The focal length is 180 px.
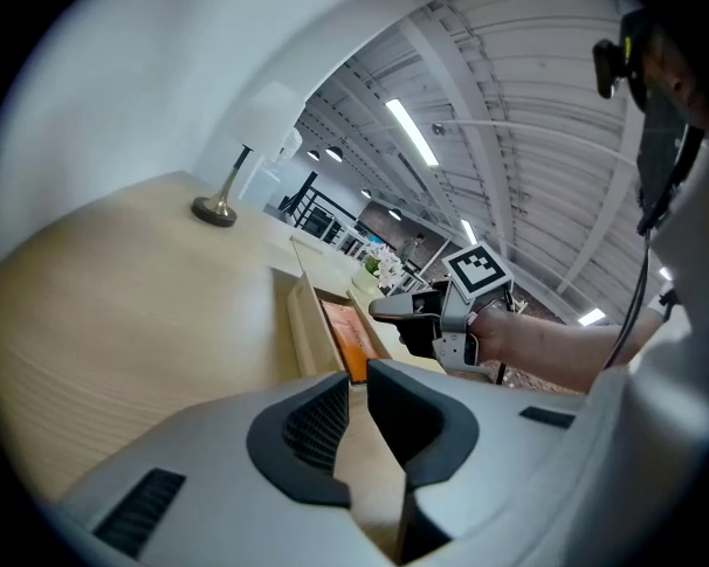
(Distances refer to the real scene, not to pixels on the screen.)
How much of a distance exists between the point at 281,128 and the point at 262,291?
1.297 ft

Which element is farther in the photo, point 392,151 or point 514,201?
point 392,151

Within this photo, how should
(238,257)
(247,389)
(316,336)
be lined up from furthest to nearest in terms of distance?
(238,257), (316,336), (247,389)

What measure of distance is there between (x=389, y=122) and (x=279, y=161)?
2.486 metres

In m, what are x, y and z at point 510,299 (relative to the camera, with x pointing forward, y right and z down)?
(0.197, 0.217, 0.025)

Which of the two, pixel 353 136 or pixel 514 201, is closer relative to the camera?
pixel 514 201

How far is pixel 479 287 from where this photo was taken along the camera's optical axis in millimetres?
175

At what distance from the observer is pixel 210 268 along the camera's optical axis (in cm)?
26.9

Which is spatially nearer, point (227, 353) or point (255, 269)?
point (227, 353)

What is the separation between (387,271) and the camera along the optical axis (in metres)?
0.673

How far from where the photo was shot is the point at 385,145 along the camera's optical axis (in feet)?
11.253

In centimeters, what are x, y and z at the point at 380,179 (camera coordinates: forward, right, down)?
(497.3, 81.5, -325.4)

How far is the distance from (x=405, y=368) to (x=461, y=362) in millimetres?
134

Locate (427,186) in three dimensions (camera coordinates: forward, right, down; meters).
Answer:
(3.619, 1.708, -2.270)

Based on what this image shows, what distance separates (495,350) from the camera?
0.588ft

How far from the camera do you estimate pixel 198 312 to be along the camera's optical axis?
0.196 meters

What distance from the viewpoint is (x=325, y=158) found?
15.425 feet

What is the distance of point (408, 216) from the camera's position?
16.803ft

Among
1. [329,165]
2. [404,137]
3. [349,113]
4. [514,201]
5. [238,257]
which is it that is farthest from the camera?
[329,165]

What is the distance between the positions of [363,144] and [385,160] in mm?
739

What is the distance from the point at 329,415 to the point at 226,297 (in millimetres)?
263

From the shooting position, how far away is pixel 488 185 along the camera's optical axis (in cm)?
210.4

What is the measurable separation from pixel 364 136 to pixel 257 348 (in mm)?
5031
